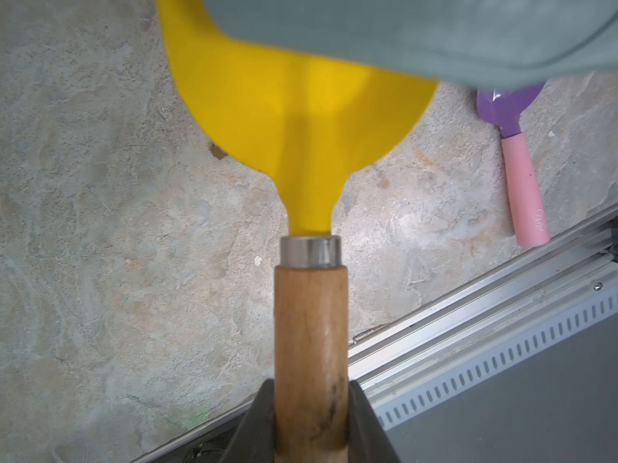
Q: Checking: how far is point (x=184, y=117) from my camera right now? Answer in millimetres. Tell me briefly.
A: The camera is separated from point (x=184, y=117) by 208 millimetres.
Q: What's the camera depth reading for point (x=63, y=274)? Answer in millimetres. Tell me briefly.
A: Point (x=63, y=274) sits 226 millimetres from the camera.
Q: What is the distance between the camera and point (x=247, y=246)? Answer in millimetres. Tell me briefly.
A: The depth at point (x=247, y=246) is 239 millimetres.
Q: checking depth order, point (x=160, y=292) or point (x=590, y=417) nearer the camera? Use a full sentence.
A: The nearer to the camera, of point (x=160, y=292) and point (x=590, y=417), is point (x=160, y=292).
